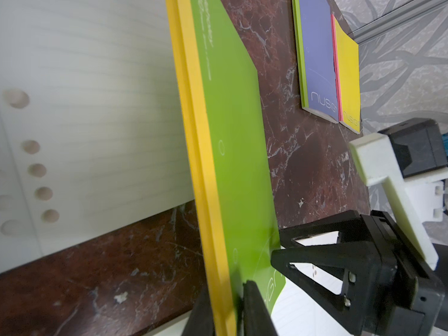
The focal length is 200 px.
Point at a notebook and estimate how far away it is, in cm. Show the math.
Pixel: (346, 49)
Opposite edges: (344, 32), (351, 130)
Size in pixels = √((351 - 344)² + (130 - 32)²) = 98 px
True size ≈ 20.9 cm
Depth = focal length × true size / size in pixels = 200 × 20.9 / 98 = 42.7 cm
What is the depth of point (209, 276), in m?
0.07
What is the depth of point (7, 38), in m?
0.08
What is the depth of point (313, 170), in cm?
30.0
